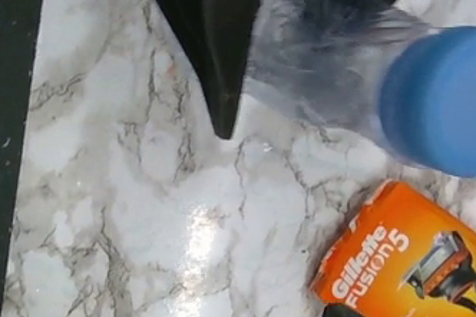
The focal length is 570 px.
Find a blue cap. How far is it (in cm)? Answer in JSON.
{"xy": [466, 95], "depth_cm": 11.6}
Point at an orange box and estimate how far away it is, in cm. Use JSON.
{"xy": [409, 264], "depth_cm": 40.3}
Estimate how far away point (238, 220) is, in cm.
40.7
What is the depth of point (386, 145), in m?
0.14
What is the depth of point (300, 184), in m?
0.40
